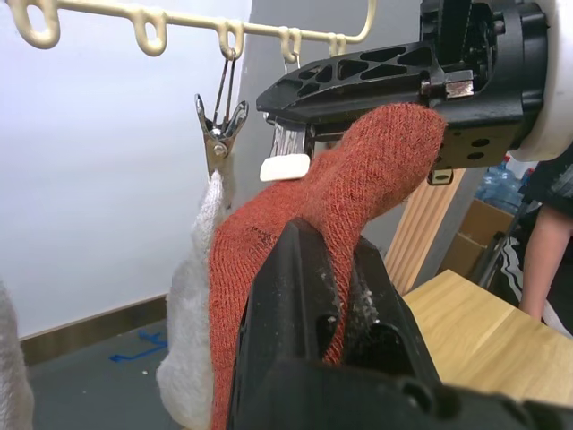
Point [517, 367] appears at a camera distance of forty-six centimetres.
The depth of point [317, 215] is eight centimetres.
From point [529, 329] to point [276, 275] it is sixty-two centimetres.
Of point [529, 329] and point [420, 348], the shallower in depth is point [420, 348].
